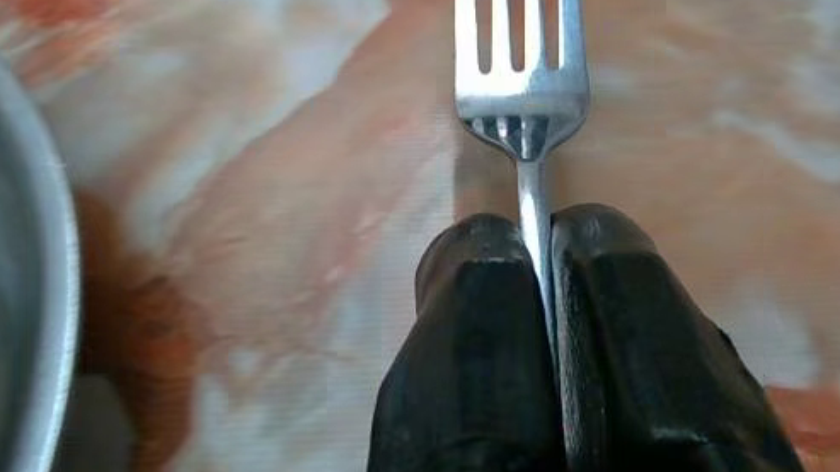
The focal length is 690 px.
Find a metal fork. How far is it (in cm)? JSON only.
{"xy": [525, 111], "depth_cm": 12.7}
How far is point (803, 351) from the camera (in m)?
0.12
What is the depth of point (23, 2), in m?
0.18
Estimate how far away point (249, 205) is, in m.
0.14
